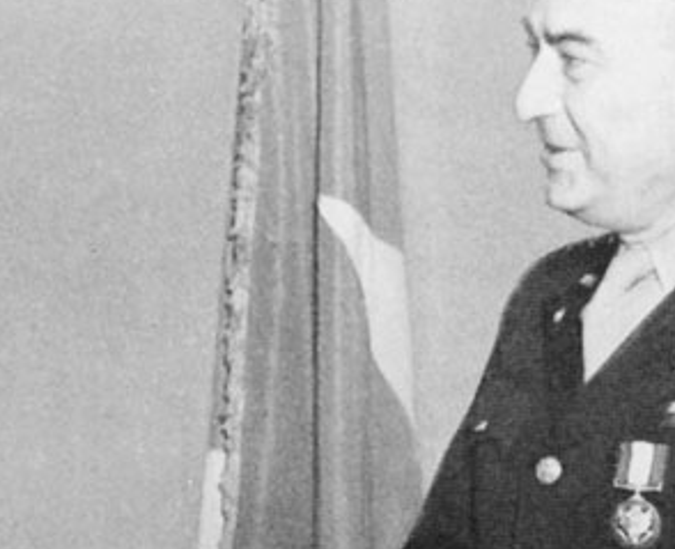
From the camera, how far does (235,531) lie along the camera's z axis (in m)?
2.25

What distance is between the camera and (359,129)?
7.61ft

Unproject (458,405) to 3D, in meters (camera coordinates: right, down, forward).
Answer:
(0.15, 0.16, 2.25)

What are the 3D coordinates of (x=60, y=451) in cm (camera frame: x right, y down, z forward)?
(-35, 22, 226)

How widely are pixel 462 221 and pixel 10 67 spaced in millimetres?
603

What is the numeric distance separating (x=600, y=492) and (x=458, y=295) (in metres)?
0.43

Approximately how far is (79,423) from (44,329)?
128 mm

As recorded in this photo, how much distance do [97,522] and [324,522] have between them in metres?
0.29

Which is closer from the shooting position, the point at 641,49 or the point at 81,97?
the point at 641,49

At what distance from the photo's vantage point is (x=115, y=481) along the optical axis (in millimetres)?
2274

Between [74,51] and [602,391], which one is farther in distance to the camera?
[74,51]

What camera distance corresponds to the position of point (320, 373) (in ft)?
7.54

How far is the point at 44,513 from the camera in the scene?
2.23m

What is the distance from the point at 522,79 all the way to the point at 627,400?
472 millimetres

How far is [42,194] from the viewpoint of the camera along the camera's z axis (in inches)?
90.0

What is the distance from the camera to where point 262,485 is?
2.27m

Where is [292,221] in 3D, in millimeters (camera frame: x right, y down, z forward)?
(-58, -67, 2309)

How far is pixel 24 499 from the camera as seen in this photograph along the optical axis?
223 centimetres

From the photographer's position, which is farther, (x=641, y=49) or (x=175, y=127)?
(x=175, y=127)

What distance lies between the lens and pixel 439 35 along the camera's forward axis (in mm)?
2266

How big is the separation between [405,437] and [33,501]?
1.56 feet
